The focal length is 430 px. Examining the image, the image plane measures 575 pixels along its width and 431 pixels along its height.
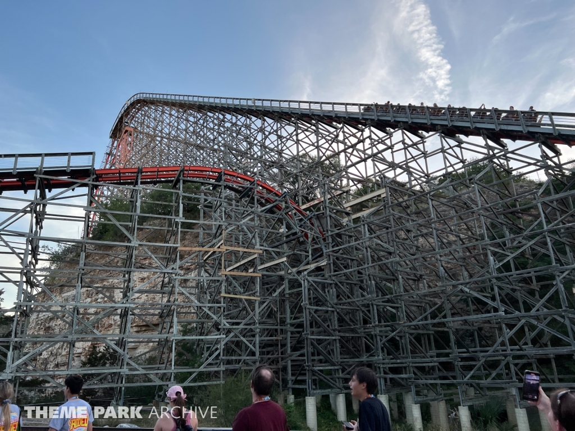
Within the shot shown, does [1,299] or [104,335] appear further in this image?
[1,299]

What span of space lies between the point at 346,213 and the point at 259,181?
13.7ft

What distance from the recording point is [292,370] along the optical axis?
18000 mm

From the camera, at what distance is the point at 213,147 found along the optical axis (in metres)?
24.9

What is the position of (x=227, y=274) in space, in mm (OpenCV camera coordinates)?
(-2149, 2089, 15367)

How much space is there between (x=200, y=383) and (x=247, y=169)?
38.5 ft

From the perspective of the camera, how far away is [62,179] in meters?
14.6

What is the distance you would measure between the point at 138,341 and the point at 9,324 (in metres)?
9.50

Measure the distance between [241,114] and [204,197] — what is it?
33.6ft

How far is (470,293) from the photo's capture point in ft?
43.7

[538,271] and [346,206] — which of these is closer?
[538,271]

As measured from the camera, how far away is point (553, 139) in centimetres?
1381

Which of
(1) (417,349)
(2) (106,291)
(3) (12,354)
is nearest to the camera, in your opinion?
(3) (12,354)

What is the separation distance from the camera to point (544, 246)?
53.5ft

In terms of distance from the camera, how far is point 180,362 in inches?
675

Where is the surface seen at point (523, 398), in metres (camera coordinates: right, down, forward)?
(1.46, 1.14, 2.68)

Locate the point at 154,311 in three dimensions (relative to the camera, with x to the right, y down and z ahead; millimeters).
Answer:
(-7198, 5167, 23297)

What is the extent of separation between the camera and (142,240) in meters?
25.6

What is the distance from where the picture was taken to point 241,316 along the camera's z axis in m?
17.7

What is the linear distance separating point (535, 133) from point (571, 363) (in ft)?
27.5

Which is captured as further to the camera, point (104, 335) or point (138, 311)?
point (138, 311)

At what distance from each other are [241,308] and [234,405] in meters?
5.06

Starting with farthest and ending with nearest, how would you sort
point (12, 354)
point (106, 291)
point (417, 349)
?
1. point (106, 291)
2. point (417, 349)
3. point (12, 354)
